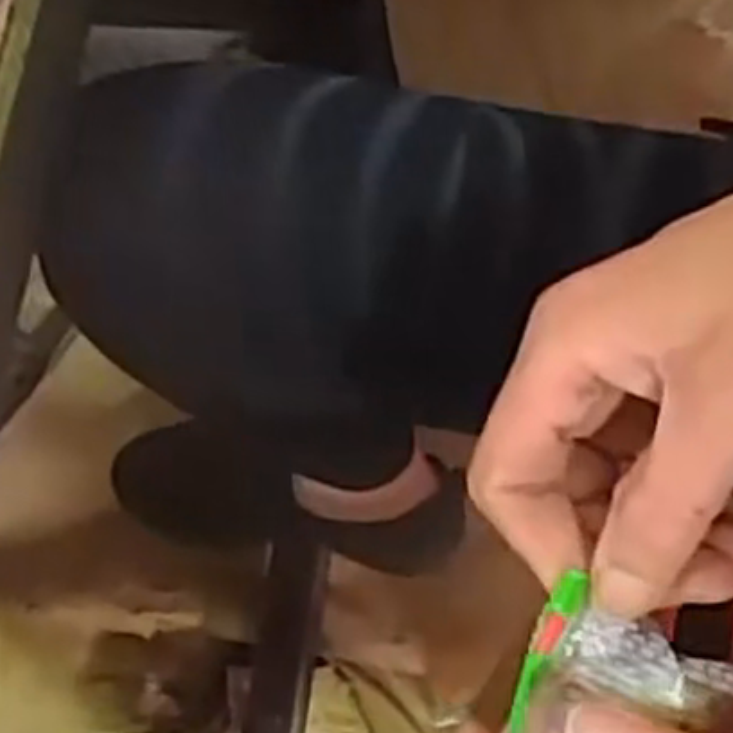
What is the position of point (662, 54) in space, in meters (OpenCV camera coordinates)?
(0.146, -0.154, 0.625)

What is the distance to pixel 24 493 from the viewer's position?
0.942 metres

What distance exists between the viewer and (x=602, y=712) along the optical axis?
10.98 inches

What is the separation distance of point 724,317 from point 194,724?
776 millimetres

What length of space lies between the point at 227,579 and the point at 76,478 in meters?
0.141

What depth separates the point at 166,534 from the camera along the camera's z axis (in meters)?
0.890

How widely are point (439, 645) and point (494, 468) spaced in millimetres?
661

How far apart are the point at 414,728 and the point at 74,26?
0.591 metres

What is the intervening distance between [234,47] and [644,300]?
2.638 feet

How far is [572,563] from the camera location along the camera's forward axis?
0.297 m

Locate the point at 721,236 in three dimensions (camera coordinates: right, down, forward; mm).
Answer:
(80, -29, 284)

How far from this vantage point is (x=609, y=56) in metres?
0.649

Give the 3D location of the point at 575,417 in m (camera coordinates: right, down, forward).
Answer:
(0.048, 0.012, 0.295)

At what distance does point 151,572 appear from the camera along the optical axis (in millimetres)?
908

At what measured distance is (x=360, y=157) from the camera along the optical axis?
420mm

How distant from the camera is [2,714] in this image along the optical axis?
939mm

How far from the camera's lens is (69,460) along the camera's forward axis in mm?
950
